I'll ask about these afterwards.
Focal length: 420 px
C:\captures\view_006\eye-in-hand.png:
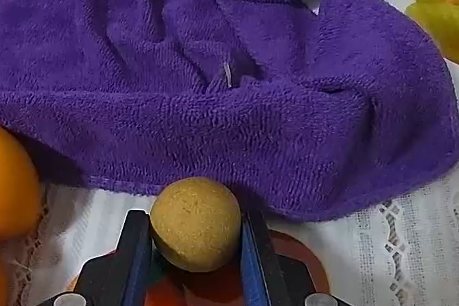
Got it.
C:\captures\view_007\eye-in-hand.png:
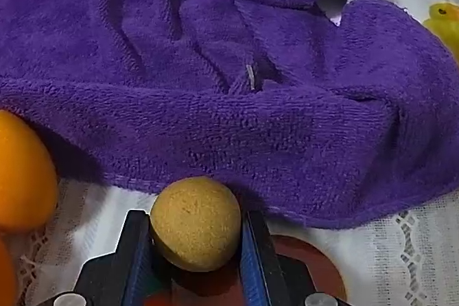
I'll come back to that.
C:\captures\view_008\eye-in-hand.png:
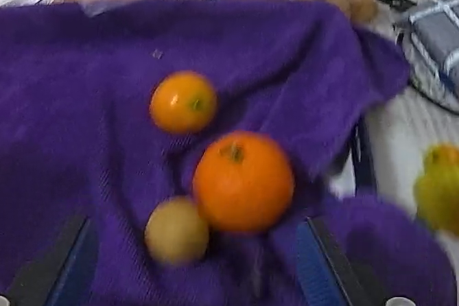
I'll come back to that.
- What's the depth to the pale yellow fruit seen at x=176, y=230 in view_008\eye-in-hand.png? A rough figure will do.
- 16 centimeters
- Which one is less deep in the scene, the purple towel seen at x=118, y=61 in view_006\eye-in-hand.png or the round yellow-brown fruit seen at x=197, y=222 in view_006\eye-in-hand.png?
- the round yellow-brown fruit
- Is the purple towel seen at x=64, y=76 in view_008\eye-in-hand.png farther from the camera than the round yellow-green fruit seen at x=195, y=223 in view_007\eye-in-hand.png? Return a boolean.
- true
